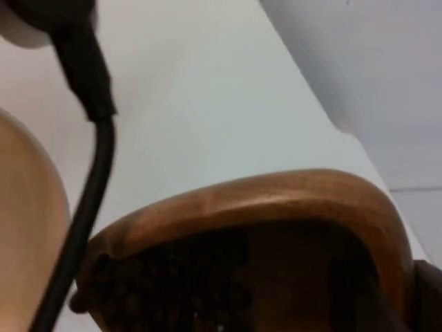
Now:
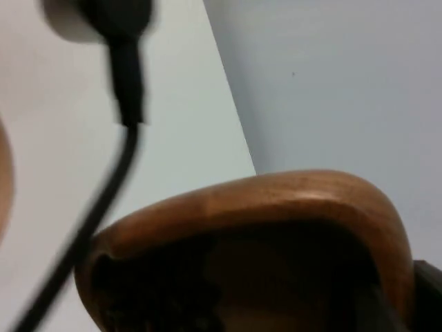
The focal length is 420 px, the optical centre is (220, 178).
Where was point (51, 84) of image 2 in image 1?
hidden
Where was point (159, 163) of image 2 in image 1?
[224, 140]
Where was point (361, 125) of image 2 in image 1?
[438, 40]
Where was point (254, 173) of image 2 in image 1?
[330, 125]
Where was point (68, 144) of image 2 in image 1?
[130, 144]
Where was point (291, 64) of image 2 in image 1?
out of view
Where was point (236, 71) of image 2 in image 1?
[284, 22]
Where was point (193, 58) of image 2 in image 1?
[233, 23]
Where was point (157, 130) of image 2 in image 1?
[213, 108]
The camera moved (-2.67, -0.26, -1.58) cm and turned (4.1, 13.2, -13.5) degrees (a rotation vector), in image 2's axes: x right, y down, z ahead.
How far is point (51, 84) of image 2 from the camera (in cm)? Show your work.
Same point in image 1: hidden, so can't triangulate
Estimated depth ≈ 35.2 cm
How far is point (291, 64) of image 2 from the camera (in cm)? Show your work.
Same point in image 1: out of view, so can't triangulate
Estimated depth ≈ 51.3 cm
